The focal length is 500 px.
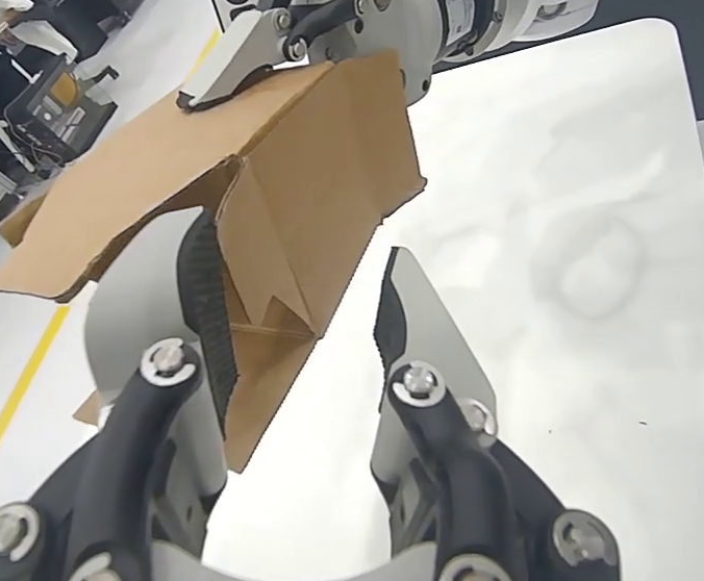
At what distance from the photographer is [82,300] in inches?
73.35

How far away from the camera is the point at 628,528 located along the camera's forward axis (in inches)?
12.01

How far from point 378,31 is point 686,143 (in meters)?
0.317

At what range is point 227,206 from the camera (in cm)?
14.9

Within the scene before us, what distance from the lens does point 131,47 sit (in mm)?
3174

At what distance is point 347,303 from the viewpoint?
47.8cm

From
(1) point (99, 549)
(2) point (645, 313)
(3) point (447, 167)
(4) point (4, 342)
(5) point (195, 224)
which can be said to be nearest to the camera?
(1) point (99, 549)

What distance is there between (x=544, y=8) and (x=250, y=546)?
429 millimetres

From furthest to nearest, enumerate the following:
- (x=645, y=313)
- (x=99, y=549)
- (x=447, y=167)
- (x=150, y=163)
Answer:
(x=447, y=167) > (x=645, y=313) > (x=150, y=163) > (x=99, y=549)

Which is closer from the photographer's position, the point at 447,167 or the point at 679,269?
the point at 679,269

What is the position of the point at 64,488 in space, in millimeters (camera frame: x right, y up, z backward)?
(-42, -29, -70)

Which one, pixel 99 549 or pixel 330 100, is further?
pixel 330 100

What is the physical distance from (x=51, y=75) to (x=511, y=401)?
2.979m

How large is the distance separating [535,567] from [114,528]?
57mm

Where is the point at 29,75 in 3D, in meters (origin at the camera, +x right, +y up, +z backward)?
(-1.760, 1.177, -2.455)

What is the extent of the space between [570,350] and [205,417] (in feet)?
1.101

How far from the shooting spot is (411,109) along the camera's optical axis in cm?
57.5

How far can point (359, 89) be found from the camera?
0.198 m

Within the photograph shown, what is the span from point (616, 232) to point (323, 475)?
29.5cm

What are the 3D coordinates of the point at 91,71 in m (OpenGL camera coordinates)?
(-1.847, 1.558, -3.252)

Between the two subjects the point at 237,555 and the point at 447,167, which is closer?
the point at 237,555

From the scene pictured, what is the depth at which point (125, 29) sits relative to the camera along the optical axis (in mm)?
3456

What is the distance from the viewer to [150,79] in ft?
8.924
